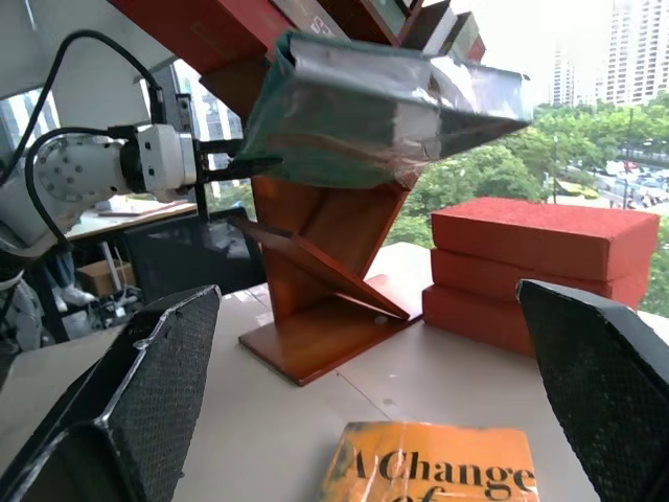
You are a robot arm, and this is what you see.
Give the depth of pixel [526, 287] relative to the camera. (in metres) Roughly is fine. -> 0.10 metres.
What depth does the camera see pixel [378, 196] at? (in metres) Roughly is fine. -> 0.53 metres.
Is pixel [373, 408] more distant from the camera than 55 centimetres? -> No.
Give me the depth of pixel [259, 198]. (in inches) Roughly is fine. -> 21 inches.
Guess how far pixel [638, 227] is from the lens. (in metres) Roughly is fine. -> 0.41 metres.
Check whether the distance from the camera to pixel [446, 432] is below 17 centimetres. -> No.
